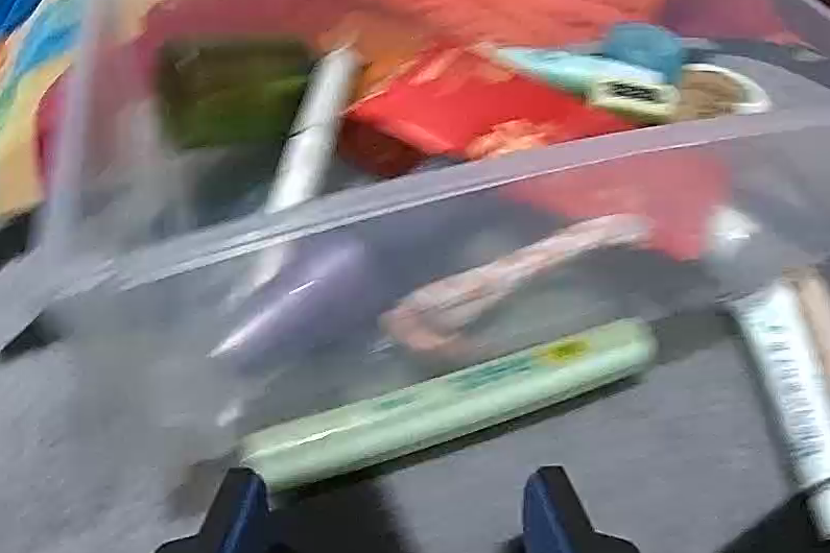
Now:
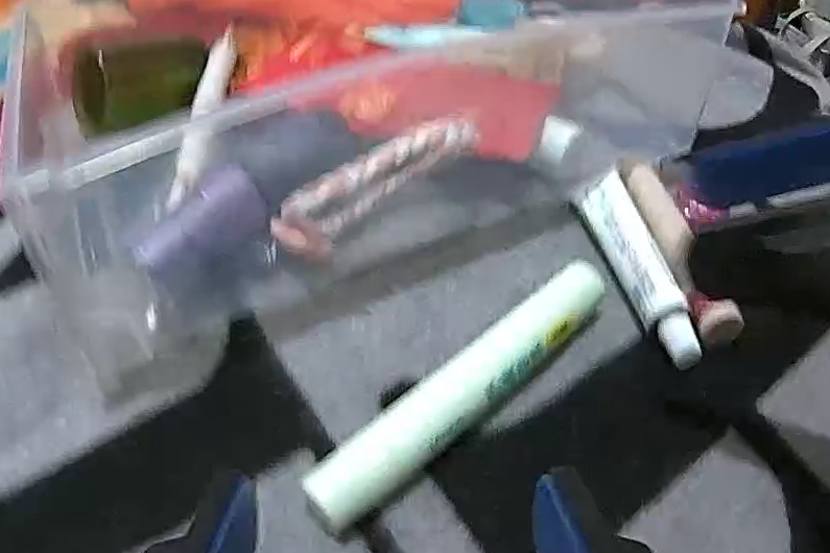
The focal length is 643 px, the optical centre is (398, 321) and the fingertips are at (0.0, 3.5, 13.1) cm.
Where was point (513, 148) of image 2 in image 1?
[674, 245]
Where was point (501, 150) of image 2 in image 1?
[661, 244]
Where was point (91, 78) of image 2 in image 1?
[174, 79]
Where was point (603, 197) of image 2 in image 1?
[772, 318]
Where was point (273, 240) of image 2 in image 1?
[386, 335]
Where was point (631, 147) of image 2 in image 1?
[795, 242]
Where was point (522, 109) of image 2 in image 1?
[689, 198]
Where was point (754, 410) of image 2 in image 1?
out of view
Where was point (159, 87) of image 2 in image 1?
[255, 95]
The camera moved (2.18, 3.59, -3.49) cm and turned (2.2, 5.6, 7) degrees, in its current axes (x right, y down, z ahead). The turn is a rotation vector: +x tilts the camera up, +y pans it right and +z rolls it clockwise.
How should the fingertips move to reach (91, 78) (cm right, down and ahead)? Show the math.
In image 1: (174, 79)
Lens distortion: too large to triangulate
Depth by eye ≈ 22.1 cm
Right of the camera ≈ -12.2 cm
Down from the camera ≈ -9.6 cm
From the fingertips = (right, down, depth) - fingertips = (-12.2, -9.6, 22.1) - (0.0, 3.5, 13.1) = (-12.2, -13.1, 9.0) cm
If I closed now, would that point be between the fingertips? no
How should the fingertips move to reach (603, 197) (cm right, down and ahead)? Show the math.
In image 1: (772, 318)
Lens distortion: noticeable, but triangulation still works here
Without the rotation = (772, 318) rotated by (-2.2, -5.6, -7) degrees = (691, 303)
Shift in y = 303 - 197 = 106 px
Pixels from centre = 303 - 321 = -18 px
Depth = (focal length * move down - pixels from centre * move ahead) / shift = (643 * 3.59 - (-18) * (-3.49)) / 106 = (2308.37 - 62.82) / 106 = 2245.55 / 106 = 21.2 cm
Right of the camera ≈ 7.1 cm
Down from the camera ≈ -4.3 cm
From the fingertips = (right, down, depth) - fingertips = (7.1, -4.3, 21.2) - (0.0, 3.5, 13.1) = (7.1, -7.8, 8.1) cm
If I closed now, would that point be between the fingertips? no
